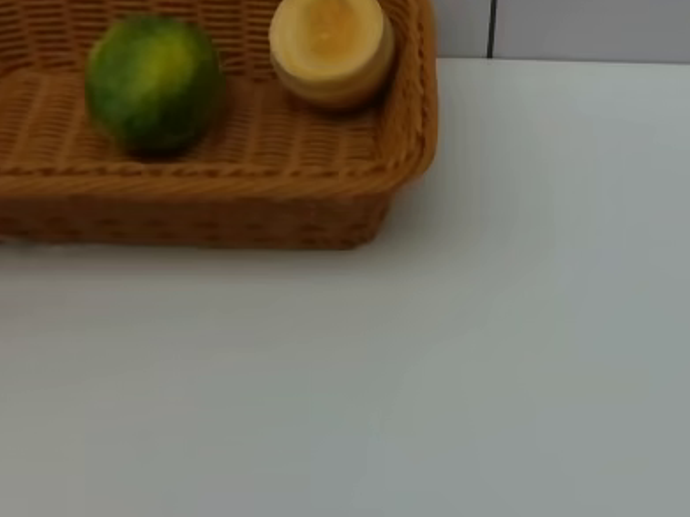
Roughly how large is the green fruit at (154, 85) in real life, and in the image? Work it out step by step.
Physical size ~ 7.0 cm
Edges: (154, 16), (154, 152)
Size in the image = 152 - 16 = 136 px
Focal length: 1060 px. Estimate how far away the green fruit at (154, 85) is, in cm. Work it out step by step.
Depth = focal length * physical size / size in the image = 1060 * 7.0 / 136 = 54.6 cm
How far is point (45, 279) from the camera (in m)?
0.520
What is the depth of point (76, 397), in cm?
47.0
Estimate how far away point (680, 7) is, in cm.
62.3
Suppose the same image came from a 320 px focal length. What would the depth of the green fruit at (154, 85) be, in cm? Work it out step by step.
Depth = focal length * physical size / size in the image = 320 * 7.0 / 136 = 16.5 cm
